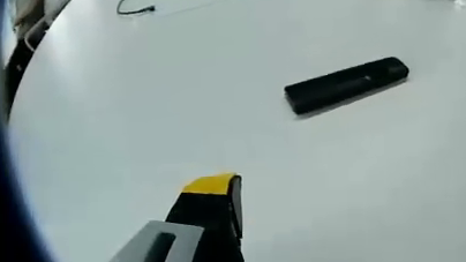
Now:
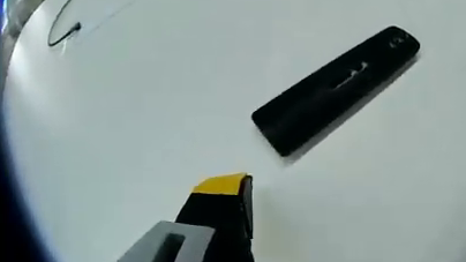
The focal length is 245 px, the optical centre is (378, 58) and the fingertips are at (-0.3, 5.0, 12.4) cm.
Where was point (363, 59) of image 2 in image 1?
[367, 74]
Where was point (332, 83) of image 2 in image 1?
[341, 81]
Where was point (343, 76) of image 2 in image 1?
[350, 79]
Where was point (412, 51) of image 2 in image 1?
[403, 75]
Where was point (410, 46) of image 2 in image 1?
[402, 71]
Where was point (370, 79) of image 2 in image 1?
[369, 84]
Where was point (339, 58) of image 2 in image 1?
[350, 68]
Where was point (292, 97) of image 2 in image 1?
[313, 83]
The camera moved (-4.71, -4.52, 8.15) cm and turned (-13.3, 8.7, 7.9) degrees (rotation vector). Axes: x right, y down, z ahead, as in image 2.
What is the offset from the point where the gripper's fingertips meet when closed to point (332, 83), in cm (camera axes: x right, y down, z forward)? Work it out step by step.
Match in image 1: (341, 81)
Lens distortion: small
Without the rotation = (341, 81) rotated by (13.3, -8.7, -7.9) degrees = (301, 31)
Parallax in y = 31 - 83 = -52 px
Pixels from centre = 31 - 58 = -27 px
Depth = (focal length * move down - pixels from centre * move ahead) / parallax = (245 * (-4.52) - (-27) * 8.15) / (-52) = (-1107.4 - (-220.05)) / (-52) = -887.35 / (-52) = 17.1 cm
Right of the camera = (x - centre x) * depth / focal length = (332 - 378) * 17.1 / 245 = -3.2 cm
Down from the camera = (y - centre y) * depth / focal length = (83 - 58) * 17.1 / 245 = 1.7 cm
From the fingertips = (right, down, depth) - fingertips = (-3.2, 1.7, 17.1) - (-0.3, 5.0, 12.4) = (-2.9, -3.3, 4.7) cm
Between the fingers? no
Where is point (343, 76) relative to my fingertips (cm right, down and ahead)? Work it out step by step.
Match in image 1: (350, 79)
Lens distortion: small
Without the rotation = (350, 79) rotated by (13.3, -8.7, -7.9) degrees = (310, 28)
Parallax in y = 28 - 76 = -48 px
Pixels from centre = 28 - 58 = -30 px
Depth = (focal length * move down - pixels from centre * move ahead) / parallax = (245 * (-4.52) - (-30) * 8.15) / (-48) = (-1107.4 - (-244.5)) / (-48) = -862.9 / (-48) = 18.0 cm
Right of the camera = (x - centre x) * depth / focal length = (343 - 378) * 18.0 / 245 = -2.6 cm
Down from the camera = (y - centre y) * depth / focal length = (76 - 58) * 18.0 / 245 = 1.3 cm
From the fingertips = (right, down, depth) - fingertips = (-2.6, 1.3, 18.0) - (-0.3, 5.0, 12.4) = (-2.3, -3.7, 5.6) cm
Between the fingers? no
